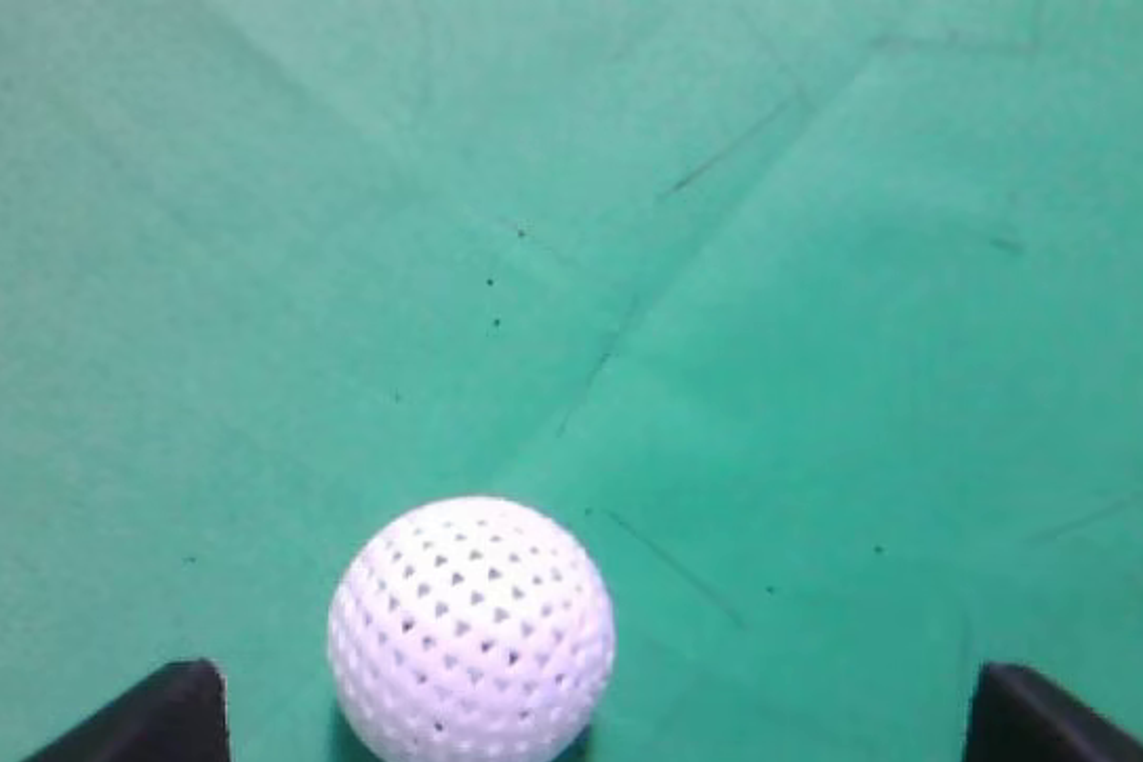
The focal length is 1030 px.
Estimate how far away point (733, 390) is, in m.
0.180
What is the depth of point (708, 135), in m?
0.185
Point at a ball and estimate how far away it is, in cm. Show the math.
Location: (470, 638)
Endpoints: (329, 643), (615, 643)
Size in the image = 615 - 329 = 286 px
Actual size ~ 3.7 cm
Distance = focal length * actual size / size in the image = 1030 * 3.7 / 286 = 13.3 cm
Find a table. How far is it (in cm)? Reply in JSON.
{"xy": [859, 318], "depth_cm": 18.4}
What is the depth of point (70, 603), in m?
0.166
